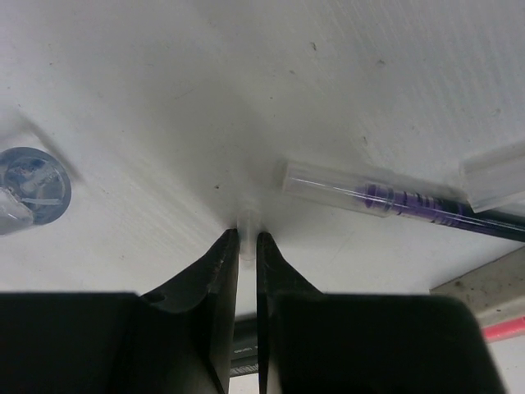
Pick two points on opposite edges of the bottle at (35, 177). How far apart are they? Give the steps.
Actual size: about 3.1 cm
Opposite edges: (35, 148), (35, 225)
Size in pixels = 225 - 148 = 77 px
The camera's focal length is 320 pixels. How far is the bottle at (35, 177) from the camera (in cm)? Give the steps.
Depth = focal length * actual size / size in pixels = 320 * 3.1 / 77 = 12.9 cm
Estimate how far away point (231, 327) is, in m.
0.129
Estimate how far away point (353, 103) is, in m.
0.101
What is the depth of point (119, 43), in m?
0.099
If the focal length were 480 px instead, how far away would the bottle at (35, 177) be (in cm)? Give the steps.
Depth = focal length * actual size / size in pixels = 480 * 3.1 / 77 = 19.3 cm
